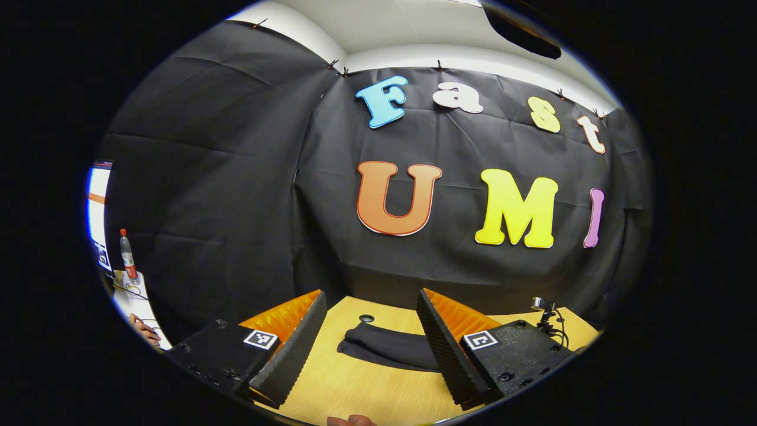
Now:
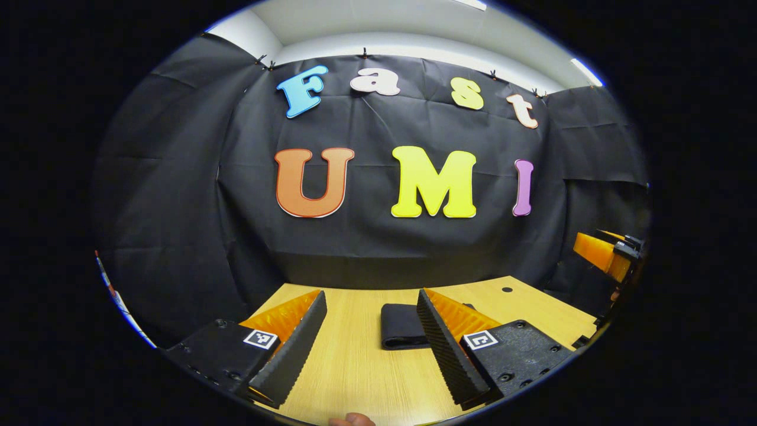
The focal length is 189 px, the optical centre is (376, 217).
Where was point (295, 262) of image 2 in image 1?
[365, 277]
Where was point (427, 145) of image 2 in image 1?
[513, 169]
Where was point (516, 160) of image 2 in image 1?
[591, 189]
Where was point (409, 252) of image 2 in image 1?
[485, 281]
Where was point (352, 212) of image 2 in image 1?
[434, 233]
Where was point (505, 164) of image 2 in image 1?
[582, 193]
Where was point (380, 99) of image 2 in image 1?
[465, 117]
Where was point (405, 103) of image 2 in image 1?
[489, 122]
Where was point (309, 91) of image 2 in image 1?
[391, 102]
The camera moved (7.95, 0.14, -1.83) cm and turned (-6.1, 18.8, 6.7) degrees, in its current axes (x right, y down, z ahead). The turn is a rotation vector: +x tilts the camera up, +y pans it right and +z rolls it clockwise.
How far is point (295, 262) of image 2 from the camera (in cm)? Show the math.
In image 1: (365, 277)
Lens distortion: too large to triangulate
Depth: about 66.1 cm
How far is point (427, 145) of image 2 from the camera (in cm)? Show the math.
In image 1: (513, 169)
Lens distortion: too large to triangulate
Depth: about 65.0 cm
